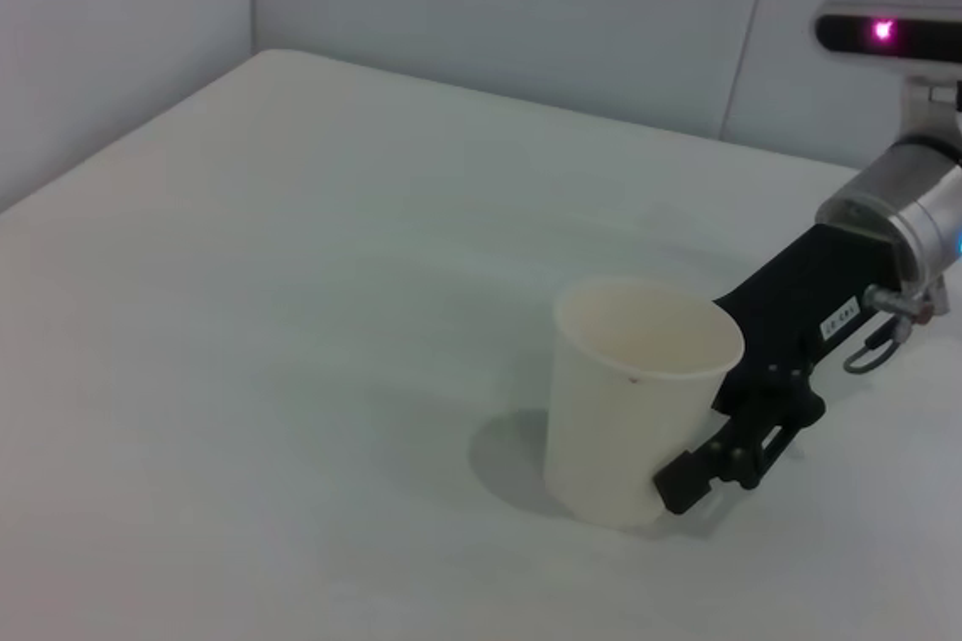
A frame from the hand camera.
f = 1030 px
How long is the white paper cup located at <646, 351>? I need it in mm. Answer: Roughly 98 mm at its longest.
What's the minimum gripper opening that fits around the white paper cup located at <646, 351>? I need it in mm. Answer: I'd estimate 58 mm.
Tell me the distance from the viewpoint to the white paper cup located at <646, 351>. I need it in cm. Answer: Somewhere near 41.0 cm.
